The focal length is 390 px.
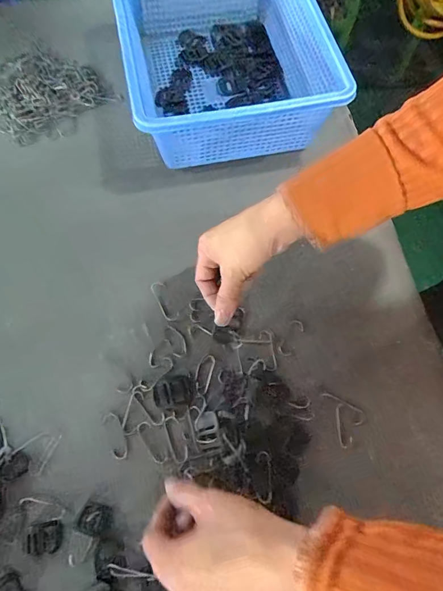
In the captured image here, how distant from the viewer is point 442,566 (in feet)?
0.64

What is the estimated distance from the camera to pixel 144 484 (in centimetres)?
36.1

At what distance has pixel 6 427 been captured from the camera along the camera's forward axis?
37.7cm

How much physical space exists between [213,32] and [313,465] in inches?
23.99

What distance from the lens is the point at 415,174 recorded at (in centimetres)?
28.6

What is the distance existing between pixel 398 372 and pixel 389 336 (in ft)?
0.12

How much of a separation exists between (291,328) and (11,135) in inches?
16.97

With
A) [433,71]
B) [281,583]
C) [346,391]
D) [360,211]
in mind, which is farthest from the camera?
[433,71]

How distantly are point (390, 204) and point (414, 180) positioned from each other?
0.03 metres

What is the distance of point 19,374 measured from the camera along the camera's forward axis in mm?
399

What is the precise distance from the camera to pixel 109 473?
1.200 ft

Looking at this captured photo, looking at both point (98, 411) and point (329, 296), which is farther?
point (329, 296)

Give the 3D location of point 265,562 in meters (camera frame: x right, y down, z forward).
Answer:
(0.025, 0.153, 0.226)

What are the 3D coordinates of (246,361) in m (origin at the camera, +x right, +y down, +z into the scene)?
(0.025, 0.067, 0.405)

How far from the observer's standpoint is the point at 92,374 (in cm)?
39.9

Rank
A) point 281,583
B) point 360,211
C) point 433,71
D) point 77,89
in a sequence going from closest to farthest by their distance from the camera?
point 281,583 < point 360,211 < point 77,89 < point 433,71

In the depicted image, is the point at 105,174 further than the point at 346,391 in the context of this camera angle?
Yes

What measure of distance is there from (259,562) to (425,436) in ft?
0.77

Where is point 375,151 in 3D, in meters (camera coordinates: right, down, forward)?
(0.117, -0.110, 0.300)

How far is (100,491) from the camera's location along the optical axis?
0.36 metres

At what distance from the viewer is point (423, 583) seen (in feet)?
0.62

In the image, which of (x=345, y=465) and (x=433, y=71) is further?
(x=433, y=71)

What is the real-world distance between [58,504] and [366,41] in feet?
5.09
